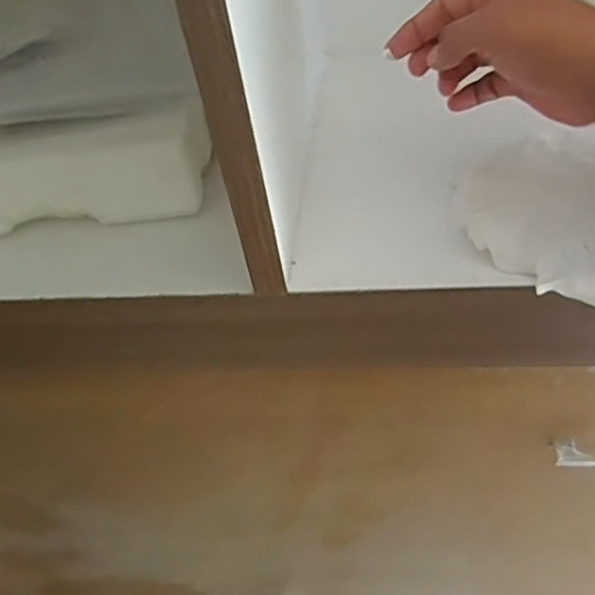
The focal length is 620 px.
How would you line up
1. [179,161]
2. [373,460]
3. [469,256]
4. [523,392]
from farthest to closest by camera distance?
[373,460], [523,392], [179,161], [469,256]

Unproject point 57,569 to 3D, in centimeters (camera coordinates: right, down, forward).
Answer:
(-38.1, 43.5, 98.7)

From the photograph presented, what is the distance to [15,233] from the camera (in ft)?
1.608

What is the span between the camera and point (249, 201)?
36.2 centimetres

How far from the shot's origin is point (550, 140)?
1.563ft

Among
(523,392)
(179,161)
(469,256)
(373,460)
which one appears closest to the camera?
(469,256)

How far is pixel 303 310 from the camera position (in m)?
0.417

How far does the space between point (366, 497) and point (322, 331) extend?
0.403 metres

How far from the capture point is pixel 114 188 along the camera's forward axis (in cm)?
46.5

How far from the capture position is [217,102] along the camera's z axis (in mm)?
327

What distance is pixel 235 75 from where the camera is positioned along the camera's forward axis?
31.6cm

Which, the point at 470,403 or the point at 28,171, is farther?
the point at 470,403

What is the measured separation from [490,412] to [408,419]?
84 millimetres

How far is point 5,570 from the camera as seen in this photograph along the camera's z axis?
3.354 feet

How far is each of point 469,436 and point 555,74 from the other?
0.398 m

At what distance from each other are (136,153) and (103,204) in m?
0.048

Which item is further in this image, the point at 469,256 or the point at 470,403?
the point at 470,403

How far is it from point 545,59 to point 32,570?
1051 mm

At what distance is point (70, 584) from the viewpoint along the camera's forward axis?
1.042 meters

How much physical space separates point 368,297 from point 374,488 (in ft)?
1.383

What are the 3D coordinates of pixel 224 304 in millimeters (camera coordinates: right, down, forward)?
(-48, 6, 423)

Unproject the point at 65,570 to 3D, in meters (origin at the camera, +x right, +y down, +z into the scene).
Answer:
(-0.368, 0.436, 0.985)
